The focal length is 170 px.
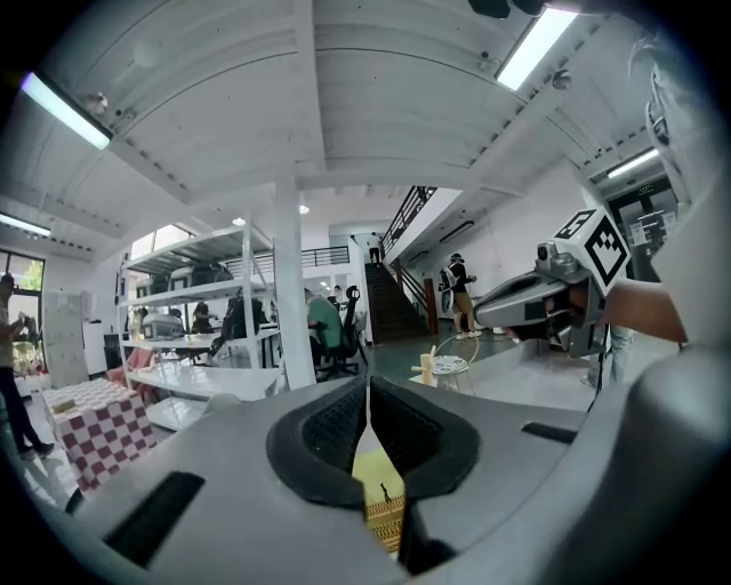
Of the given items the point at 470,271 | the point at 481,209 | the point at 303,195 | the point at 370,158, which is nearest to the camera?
the point at 370,158

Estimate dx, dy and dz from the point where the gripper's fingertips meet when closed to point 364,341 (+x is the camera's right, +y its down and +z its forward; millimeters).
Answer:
(-63, 1003, 3440)

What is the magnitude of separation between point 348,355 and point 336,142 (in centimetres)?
238.7

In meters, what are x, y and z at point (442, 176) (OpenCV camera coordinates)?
(0.976, -1.493, 1.904)

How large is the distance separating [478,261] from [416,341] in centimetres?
236.5

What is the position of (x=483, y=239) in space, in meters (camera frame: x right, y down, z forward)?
(2.592, -1.156, 3.350)

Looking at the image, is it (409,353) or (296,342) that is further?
(409,353)

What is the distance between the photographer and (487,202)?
2906mm

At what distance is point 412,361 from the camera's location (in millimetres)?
2239

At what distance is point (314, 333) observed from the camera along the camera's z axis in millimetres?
1820

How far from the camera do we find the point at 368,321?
3.528m

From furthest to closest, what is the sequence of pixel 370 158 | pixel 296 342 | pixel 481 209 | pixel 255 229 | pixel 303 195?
pixel 303 195
pixel 481 209
pixel 370 158
pixel 296 342
pixel 255 229

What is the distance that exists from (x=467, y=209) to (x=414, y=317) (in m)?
2.784

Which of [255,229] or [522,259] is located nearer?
[255,229]

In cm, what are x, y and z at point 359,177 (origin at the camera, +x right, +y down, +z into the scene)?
(-9.8, -132.9, 180.7)

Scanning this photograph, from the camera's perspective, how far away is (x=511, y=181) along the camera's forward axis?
2.091 meters

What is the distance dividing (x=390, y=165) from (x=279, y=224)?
1.464 metres

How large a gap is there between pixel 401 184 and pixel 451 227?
2.602 m

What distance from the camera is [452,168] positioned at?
1.940 m

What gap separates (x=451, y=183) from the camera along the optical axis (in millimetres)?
2011

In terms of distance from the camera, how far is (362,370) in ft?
7.104

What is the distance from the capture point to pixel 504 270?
2.919 m

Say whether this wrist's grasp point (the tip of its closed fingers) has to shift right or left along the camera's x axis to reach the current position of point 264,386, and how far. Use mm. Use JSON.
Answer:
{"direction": "left", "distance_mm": 839}

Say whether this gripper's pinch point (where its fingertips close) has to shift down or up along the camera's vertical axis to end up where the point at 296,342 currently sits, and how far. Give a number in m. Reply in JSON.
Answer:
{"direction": "down", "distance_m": 0.422}

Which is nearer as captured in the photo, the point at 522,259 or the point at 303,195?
the point at 522,259

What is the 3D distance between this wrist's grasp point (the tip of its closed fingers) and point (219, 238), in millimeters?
1650

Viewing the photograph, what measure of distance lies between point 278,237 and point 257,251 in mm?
338
